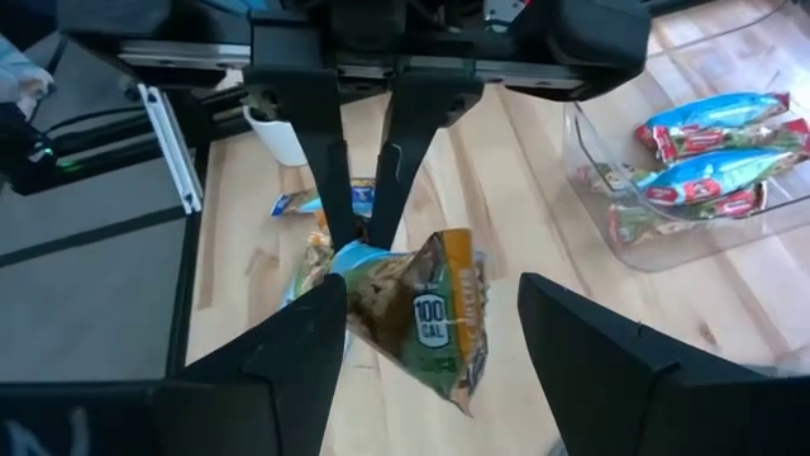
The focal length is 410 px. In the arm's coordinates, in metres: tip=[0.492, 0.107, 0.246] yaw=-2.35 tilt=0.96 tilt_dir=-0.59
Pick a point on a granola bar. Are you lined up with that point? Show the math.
Granola bar: pixel (411, 318)
Going straight down, the gripper lands at: (443, 297)
Error right in the picture ≈ -0.008 m
Error up in the picture ≈ -0.006 m
Picture right, in the arm's axes = (cos(yaw), sin(yaw)) = (cos(-2.35), sin(-2.35)) = (-0.703, -0.711)
Picture up, in the arm's axes = (-sin(yaw), cos(yaw)) = (0.711, -0.703)
Move = error right · picture right + error up · picture up = -0.008 · (-0.703, -0.711) + (-0.006) · (0.711, -0.703) = (0.001, 0.010) m
New position = tip + move = (0.492, 0.107) + (0.001, 0.010) = (0.493, 0.117) m
Length of the move = √(0.001² + 0.010²) = 0.010 m
Lined up (within 0.02 m)? 0.010 < 0.02, so yes
